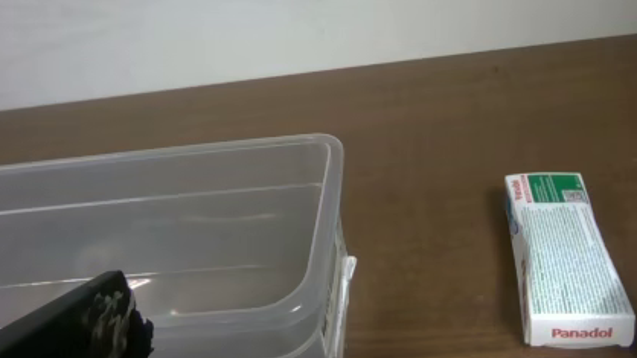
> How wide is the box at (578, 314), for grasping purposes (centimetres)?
5.1
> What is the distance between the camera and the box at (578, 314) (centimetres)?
24.8
